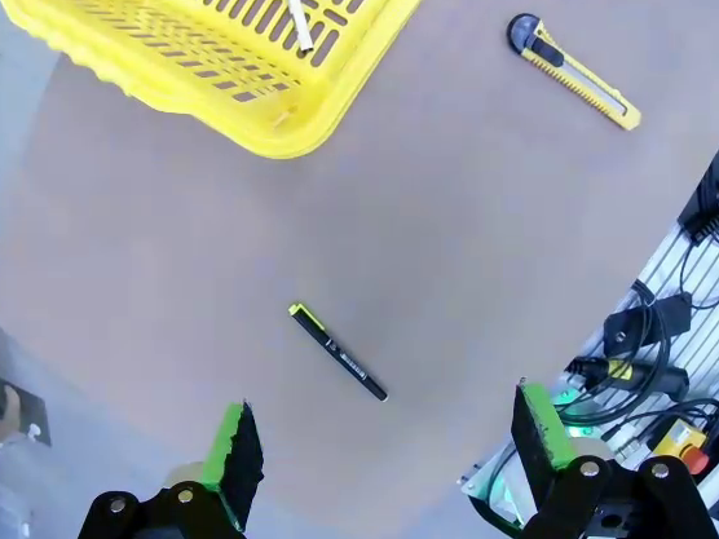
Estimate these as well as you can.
Operator: Depth reading at the point at (243,352)?
Robot: 45.1cm
Operator: Can you tell me whether the point at (42,449) or the point at (530,281) is closer to the camera?
Robot: The point at (530,281)
Operator: Distance of the point at (23,312) from the lens?
Robot: 45.0cm
Operator: Quick check: how far is the point at (507,512) from the point at (418,438)?
Robot: 32.3cm
Operator: Depth estimate for the point at (418,438), please.
Robot: 48.0cm
